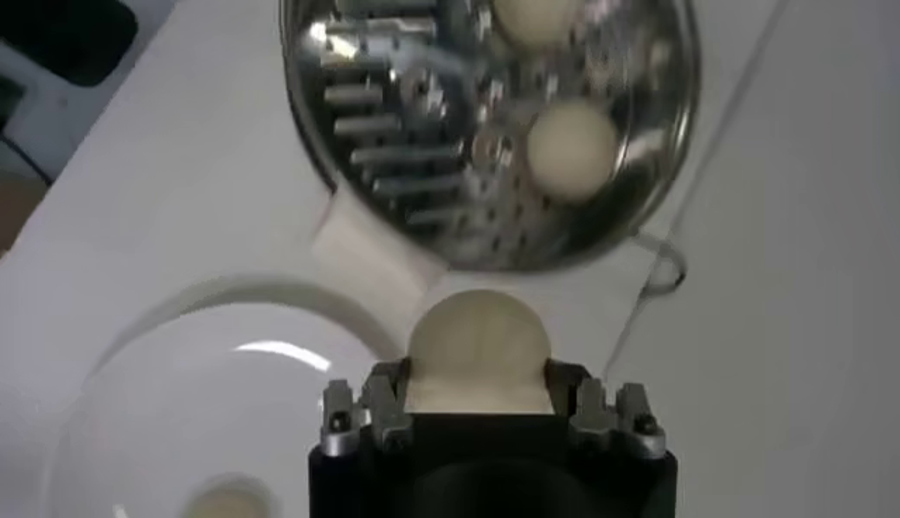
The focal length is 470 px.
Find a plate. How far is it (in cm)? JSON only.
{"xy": [194, 420], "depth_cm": 43.5}
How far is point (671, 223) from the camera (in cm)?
60.7
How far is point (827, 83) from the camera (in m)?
0.670
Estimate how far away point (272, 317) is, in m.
0.441
